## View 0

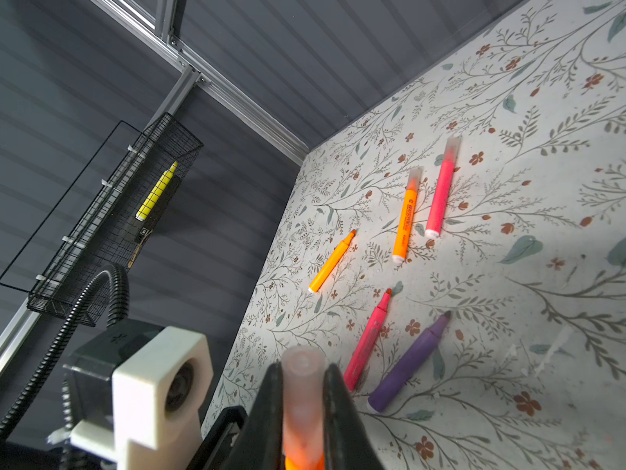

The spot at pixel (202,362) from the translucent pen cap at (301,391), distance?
5.5 cm.

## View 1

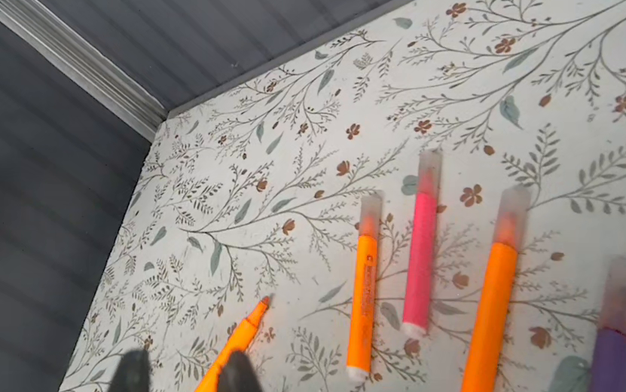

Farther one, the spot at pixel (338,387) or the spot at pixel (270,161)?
The spot at pixel (270,161).

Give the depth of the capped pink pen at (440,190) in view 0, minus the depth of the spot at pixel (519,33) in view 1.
-13.4 cm.

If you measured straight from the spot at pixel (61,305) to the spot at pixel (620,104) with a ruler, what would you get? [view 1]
66.1 cm.

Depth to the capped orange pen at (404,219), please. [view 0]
34.7 cm.

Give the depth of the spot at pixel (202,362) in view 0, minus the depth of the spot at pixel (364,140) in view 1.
-39.0 cm.

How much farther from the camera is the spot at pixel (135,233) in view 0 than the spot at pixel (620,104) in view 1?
6.9 cm.

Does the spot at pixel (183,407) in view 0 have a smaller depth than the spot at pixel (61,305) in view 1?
Yep.

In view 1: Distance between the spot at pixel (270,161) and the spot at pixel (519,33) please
26.9 cm.

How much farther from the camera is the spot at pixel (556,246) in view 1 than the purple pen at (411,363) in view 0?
10.5 cm.

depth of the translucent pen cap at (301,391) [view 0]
8.7 cm.

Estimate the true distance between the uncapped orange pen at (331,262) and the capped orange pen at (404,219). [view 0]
14.0 cm.

